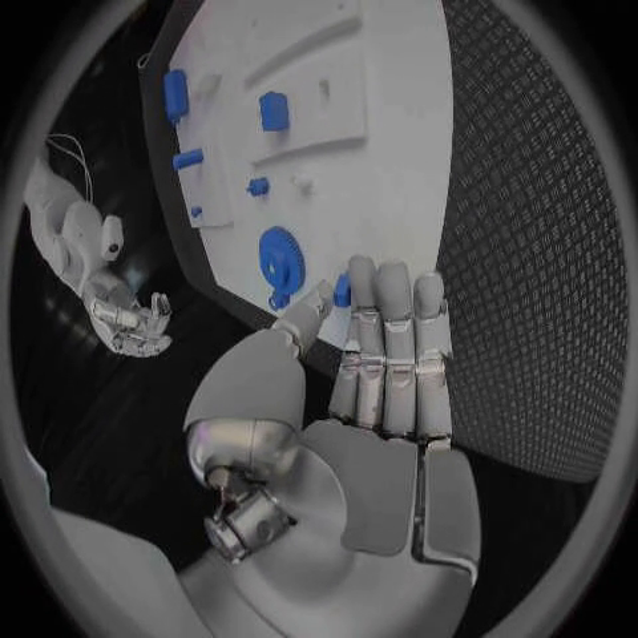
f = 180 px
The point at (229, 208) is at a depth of 19.5 cm.
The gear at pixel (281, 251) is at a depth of 16.5 cm.
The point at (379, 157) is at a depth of 9.4 cm.
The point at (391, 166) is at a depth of 9.3 cm.
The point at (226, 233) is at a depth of 23.4 cm.
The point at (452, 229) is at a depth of 9.2 cm.
